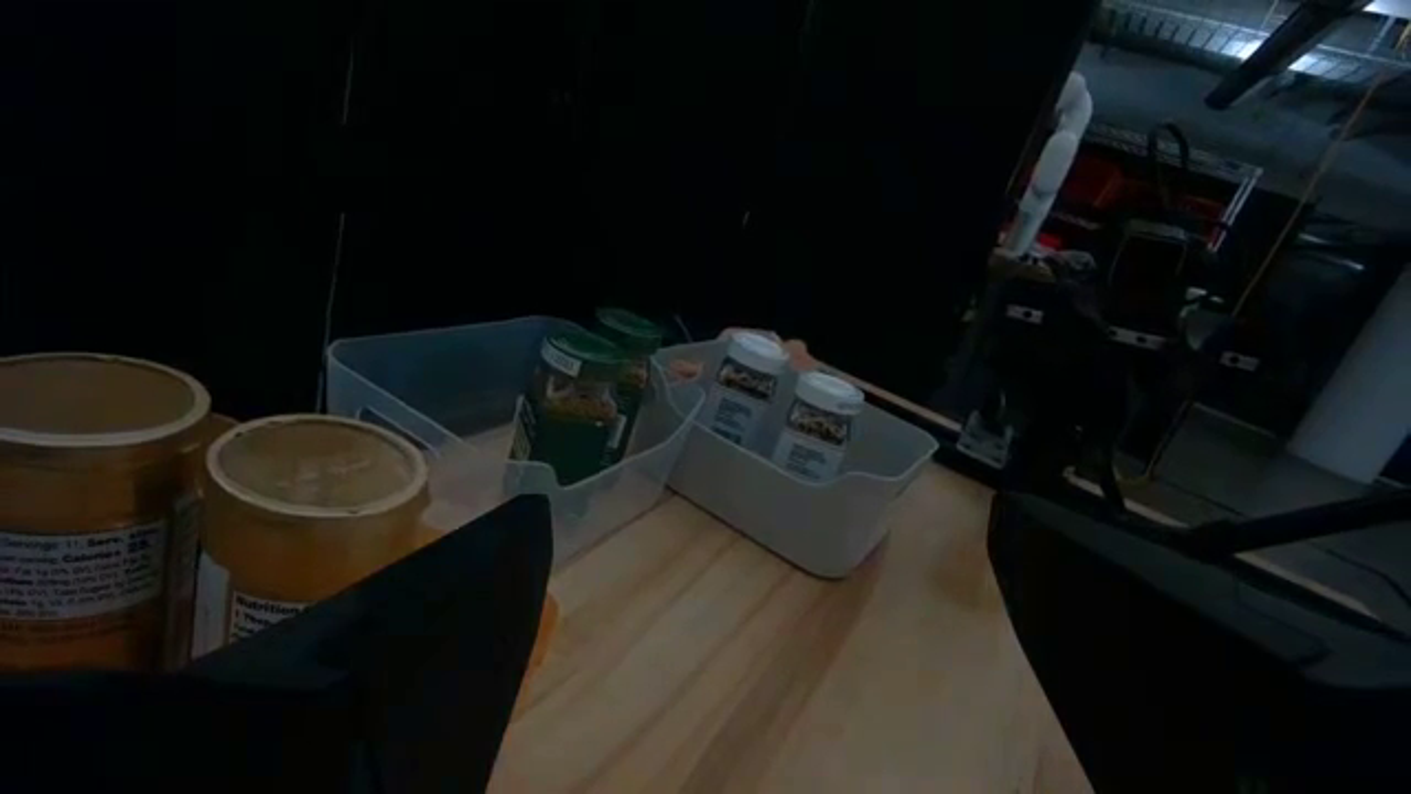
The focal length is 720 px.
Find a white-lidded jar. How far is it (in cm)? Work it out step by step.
Pixel: (810, 451)
Edge pixels: (801, 478), (835, 378)
Span in pixels = √((835 − 801)² + (478 − 378)²) = 106 px
True span ≈ 6.7 cm
Depth = focal length × true span / span in pixels = 720 × 6.7 / 106 = 45.5 cm
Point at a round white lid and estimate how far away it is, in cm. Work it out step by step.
Pixel: (825, 389)
Edge pixels: (798, 382), (863, 404)
Span in pixels = √((863 − 798)² + (404 − 382)²) = 69 px
True span ≈ 4.3 cm
Depth = focal length × true span / span in pixels = 720 × 4.3 / 69 = 44.9 cm
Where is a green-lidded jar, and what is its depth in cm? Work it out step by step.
Pixel: (625, 329)
Edge pixels: (629, 312), (629, 444)
Span in pixels = 444 − 312 = 132 px
True span ≈ 8.0 cm
Depth = focal length × true span / span in pixels = 720 × 8.0 / 132 = 43.6 cm
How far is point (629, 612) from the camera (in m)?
0.368
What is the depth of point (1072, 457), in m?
0.695
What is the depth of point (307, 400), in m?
1.330
